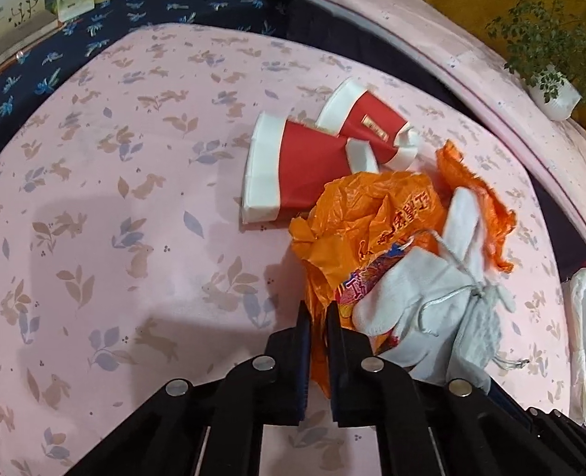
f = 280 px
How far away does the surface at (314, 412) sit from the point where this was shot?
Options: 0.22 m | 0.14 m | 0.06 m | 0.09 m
0.14 m
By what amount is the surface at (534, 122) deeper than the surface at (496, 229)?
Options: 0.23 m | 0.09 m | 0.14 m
0.23 m
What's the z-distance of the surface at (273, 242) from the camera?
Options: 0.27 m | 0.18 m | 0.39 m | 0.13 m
0.18 m
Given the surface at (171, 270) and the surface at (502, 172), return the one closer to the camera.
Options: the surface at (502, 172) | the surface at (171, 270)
the surface at (171, 270)
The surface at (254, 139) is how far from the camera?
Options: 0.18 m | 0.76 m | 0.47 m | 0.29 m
0.18 m
